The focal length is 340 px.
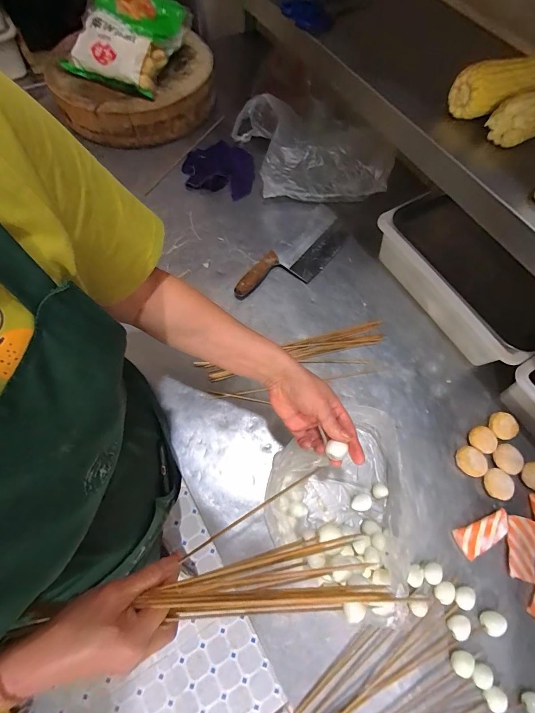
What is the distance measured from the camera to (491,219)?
423 mm

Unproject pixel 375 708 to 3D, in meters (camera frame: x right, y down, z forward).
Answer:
(0.131, 0.428, 0.408)

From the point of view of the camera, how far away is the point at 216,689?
36.73 inches

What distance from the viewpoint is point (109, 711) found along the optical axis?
2.927 feet

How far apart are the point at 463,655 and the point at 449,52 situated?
798mm

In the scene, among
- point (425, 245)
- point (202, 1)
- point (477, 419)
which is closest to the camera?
point (477, 419)

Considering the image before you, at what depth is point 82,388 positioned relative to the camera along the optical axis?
252 millimetres

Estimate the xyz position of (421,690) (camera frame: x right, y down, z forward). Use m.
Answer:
(0.191, 0.414, 0.416)

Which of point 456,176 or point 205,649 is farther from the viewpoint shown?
point 205,649

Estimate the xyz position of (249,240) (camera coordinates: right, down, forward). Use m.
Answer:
(-0.037, -0.235, 0.682)

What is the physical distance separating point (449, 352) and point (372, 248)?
29.9 centimetres

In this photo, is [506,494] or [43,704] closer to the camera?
[506,494]

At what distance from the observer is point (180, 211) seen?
68.2 cm

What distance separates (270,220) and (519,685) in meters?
0.810

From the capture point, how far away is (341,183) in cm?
65.3

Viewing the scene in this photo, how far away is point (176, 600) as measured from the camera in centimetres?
29.1

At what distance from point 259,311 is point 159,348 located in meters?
0.196

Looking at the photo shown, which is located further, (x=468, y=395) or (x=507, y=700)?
(x=468, y=395)

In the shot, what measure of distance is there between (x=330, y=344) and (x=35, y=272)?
1.612ft

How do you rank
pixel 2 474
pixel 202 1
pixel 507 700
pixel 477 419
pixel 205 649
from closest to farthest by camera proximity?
1. pixel 2 474
2. pixel 507 700
3. pixel 477 419
4. pixel 202 1
5. pixel 205 649

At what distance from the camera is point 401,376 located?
596 millimetres

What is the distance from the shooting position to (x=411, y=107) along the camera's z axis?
1.458 ft

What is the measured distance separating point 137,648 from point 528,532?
0.527 meters
